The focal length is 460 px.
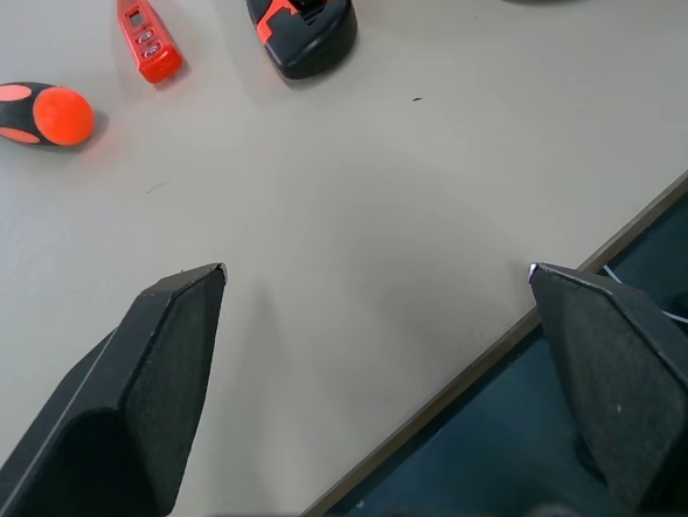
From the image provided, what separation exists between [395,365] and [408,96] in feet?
0.300

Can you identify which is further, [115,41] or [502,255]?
[115,41]

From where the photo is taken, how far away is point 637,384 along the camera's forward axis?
67mm

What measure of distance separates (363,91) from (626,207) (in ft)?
0.300

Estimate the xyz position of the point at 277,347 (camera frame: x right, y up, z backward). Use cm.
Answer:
(-1.7, -2.3, -12.0)

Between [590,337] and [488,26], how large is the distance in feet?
0.412

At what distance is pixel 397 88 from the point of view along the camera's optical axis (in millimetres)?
159

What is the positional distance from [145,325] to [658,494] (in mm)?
76

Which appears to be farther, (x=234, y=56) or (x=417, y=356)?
(x=234, y=56)

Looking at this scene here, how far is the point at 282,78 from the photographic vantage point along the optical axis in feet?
0.581

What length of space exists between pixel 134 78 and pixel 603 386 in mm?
208

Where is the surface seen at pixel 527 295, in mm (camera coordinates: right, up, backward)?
(46, -9, -115)

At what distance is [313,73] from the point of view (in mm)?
170

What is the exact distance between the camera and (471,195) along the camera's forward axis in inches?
5.05

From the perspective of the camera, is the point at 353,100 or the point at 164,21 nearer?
the point at 353,100

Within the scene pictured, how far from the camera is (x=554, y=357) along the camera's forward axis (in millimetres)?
94

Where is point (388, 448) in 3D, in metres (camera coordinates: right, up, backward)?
(0.010, -0.044, -0.108)

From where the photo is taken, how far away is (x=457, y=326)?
0.379ft

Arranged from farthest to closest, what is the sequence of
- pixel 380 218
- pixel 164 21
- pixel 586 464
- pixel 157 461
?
pixel 164 21
pixel 380 218
pixel 586 464
pixel 157 461

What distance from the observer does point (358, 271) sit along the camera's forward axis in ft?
0.412

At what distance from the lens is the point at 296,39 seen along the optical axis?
16.5 cm

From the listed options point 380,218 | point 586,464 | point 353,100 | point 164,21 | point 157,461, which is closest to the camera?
point 157,461

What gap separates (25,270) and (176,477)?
0.413 ft
